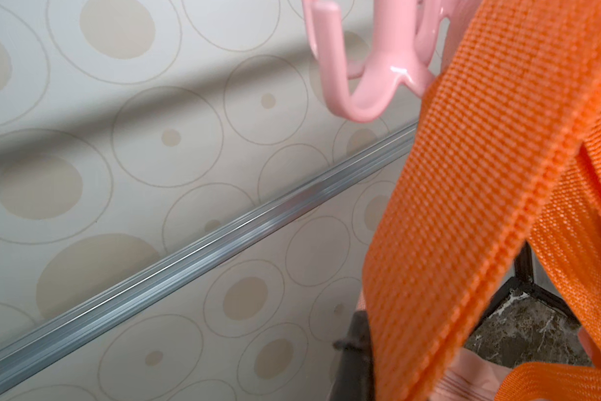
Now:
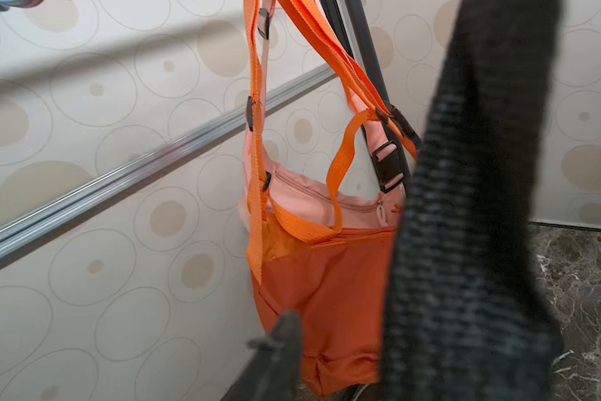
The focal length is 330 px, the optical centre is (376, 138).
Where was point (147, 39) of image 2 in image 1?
[244, 64]
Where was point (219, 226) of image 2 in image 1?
[306, 304]
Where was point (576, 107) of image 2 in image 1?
out of view
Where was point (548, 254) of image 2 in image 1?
out of view
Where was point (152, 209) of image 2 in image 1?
[228, 288]
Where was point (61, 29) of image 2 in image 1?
[131, 55]
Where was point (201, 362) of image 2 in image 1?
out of view
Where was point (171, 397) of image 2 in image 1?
out of view
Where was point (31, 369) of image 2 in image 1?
out of view
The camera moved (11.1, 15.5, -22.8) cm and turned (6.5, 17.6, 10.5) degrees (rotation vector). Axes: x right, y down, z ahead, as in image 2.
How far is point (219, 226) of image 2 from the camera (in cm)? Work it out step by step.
Match in image 1: (306, 304)
Lens distortion: small, but non-square pixels can throw off triangulation
Estimated depth ≈ 64.8 cm
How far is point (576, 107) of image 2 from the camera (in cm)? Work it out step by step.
Match in image 1: out of view, so can't triangulate
Estimated depth ≈ 66.5 cm
